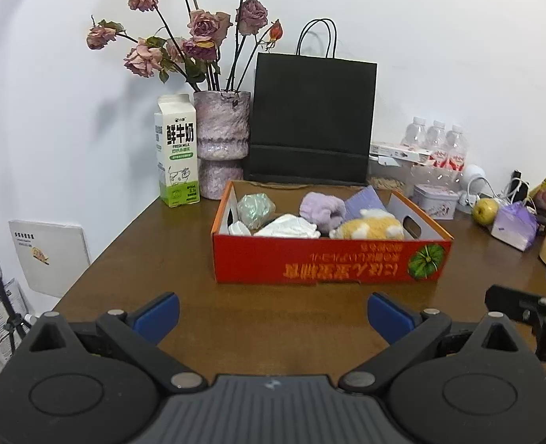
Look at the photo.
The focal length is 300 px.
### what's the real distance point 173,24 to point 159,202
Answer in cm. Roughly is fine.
~45 cm

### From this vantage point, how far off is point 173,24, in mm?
About 585 mm from the camera.

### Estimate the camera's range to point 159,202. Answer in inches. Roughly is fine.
Somewhere near 24 in.

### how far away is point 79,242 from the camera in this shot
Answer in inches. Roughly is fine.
Point 79,242 sits about 33 in away.

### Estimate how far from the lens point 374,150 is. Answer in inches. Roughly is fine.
24 in or so.

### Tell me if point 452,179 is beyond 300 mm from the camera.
Yes

